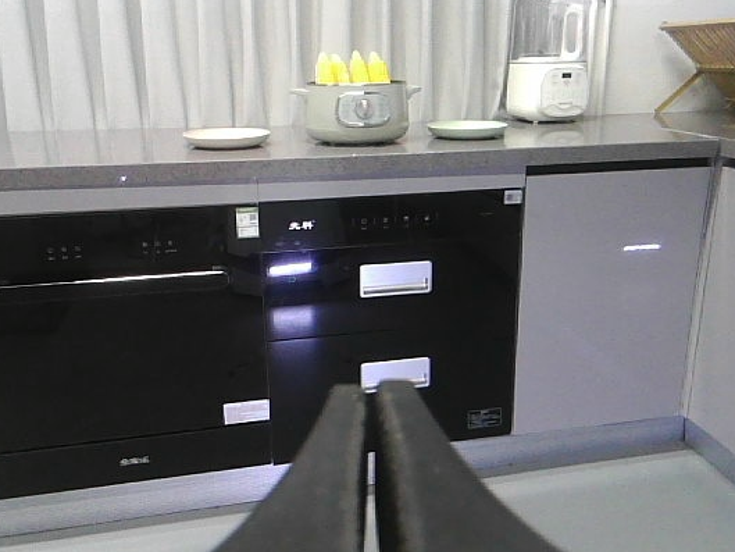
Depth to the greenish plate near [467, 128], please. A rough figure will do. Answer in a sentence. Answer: The estimated depth of the greenish plate near [467, 128] from the camera is 163 centimeters.
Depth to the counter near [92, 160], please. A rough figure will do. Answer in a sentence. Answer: The estimated depth of the counter near [92, 160] from the camera is 137 centimeters.
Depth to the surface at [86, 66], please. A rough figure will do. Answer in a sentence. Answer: The estimated depth of the surface at [86, 66] from the camera is 188 centimeters.
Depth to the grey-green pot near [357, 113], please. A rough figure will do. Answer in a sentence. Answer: The estimated depth of the grey-green pot near [357, 113] from the camera is 159 centimeters.
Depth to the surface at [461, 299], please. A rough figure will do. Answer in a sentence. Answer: The estimated depth of the surface at [461, 299] from the camera is 157 centimeters.
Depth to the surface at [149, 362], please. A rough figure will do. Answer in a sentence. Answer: The estimated depth of the surface at [149, 362] from the camera is 146 centimeters.
